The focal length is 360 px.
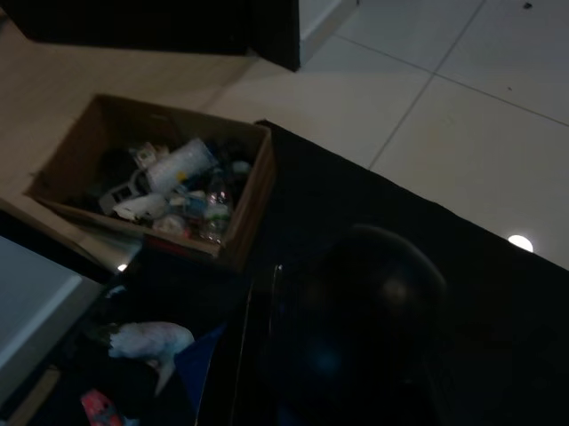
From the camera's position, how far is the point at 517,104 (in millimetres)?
826

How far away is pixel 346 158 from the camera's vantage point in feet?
2.642

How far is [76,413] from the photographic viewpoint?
62.6 cm

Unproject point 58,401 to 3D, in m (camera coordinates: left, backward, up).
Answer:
(0.397, -0.636, -0.341)

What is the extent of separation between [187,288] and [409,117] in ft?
2.061

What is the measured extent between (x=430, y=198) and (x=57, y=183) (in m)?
0.748

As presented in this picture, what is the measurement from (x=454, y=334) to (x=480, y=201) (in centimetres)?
27.6

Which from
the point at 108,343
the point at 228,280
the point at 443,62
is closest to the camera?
the point at 108,343

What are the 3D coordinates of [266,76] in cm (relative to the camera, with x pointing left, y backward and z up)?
(4.2, -94.2, 35.2)

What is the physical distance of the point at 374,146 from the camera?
812 mm

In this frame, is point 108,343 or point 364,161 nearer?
point 108,343

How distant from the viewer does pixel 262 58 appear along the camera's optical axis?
973 millimetres

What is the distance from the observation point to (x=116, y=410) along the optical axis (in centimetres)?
61.4

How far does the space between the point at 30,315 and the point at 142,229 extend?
250mm

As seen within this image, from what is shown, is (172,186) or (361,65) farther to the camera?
(361,65)

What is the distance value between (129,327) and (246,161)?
1.232ft

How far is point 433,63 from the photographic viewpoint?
904mm

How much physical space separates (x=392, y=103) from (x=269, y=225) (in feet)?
1.421

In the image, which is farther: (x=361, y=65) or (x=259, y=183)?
(x=361, y=65)

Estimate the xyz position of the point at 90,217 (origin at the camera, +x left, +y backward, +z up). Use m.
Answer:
(0.337, -0.629, -0.014)

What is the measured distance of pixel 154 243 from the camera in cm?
68.0

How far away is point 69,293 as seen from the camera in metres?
0.652

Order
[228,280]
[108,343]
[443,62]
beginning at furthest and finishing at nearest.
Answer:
1. [443,62]
2. [228,280]
3. [108,343]
